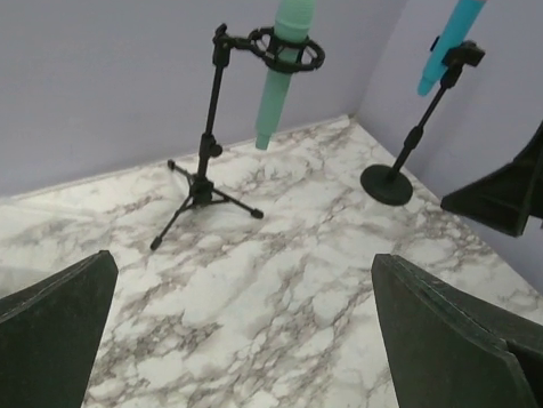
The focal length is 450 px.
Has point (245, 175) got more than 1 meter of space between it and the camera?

nope

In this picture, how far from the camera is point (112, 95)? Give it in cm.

67 centimeters

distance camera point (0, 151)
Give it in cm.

62 centimeters

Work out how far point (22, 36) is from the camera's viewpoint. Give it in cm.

53 centimeters

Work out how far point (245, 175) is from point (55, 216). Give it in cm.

34 centimeters

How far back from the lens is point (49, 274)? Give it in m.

0.60 meters

